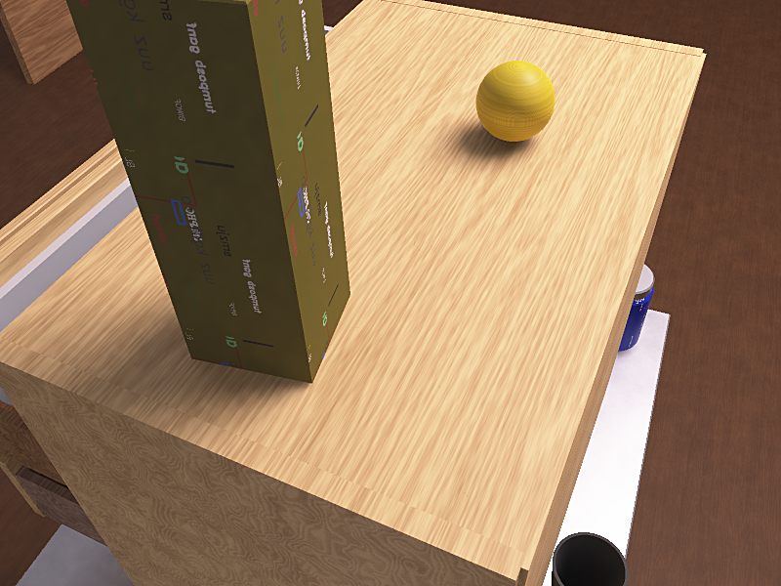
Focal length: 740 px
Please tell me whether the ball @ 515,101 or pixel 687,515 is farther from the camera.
Pixel 687,515
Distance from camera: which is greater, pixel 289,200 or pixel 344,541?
Pixel 344,541
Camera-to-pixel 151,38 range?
About 10.5 inches
